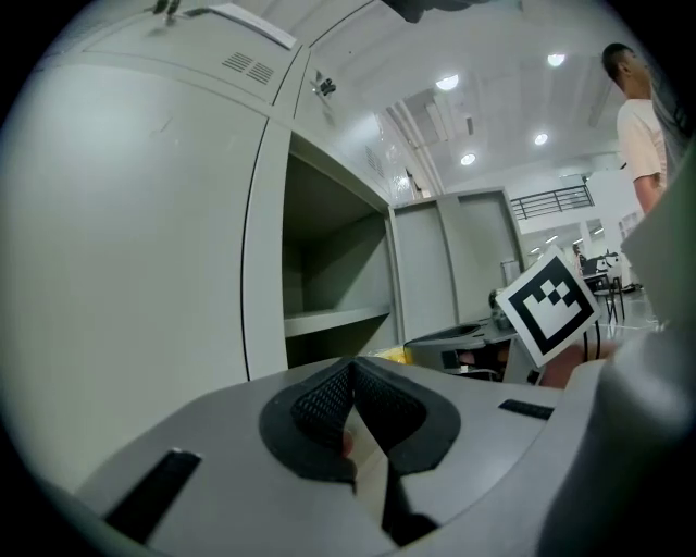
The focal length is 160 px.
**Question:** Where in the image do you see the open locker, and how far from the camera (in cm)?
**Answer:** <332, 273>, 49.7 cm

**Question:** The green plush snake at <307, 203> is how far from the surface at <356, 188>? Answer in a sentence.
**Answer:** No green plush snake in view, so I can't say.

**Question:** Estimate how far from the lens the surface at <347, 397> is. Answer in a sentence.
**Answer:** Its depth is about 9.2 cm.

